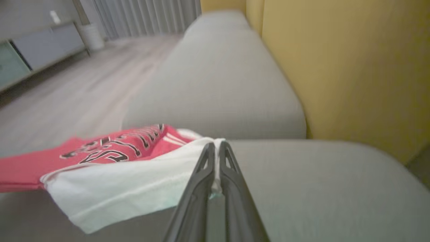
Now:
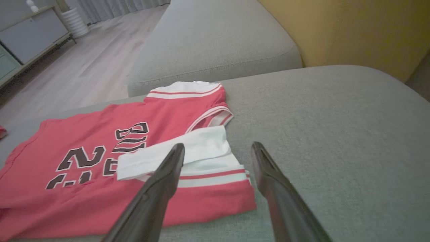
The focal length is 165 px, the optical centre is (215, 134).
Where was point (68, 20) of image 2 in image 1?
[86, 33]
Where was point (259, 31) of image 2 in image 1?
[265, 87]
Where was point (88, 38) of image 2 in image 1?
[102, 52]
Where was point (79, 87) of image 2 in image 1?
[82, 102]
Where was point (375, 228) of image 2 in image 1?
out of view
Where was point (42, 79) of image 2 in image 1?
[47, 87]
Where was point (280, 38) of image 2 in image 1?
[286, 98]
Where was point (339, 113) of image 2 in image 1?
[345, 226]
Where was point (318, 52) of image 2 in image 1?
[324, 121]
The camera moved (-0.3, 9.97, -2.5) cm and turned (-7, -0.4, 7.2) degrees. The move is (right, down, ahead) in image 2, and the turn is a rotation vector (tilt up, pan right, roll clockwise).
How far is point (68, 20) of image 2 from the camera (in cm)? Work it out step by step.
Same point in image 1: (86, 33)
Lens distortion: too large to triangulate
Depth by eye: about 226.9 cm
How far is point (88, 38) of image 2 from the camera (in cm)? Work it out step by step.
Same point in image 1: (102, 52)
Lens distortion: too large to triangulate
Depth by eye: about 235.2 cm
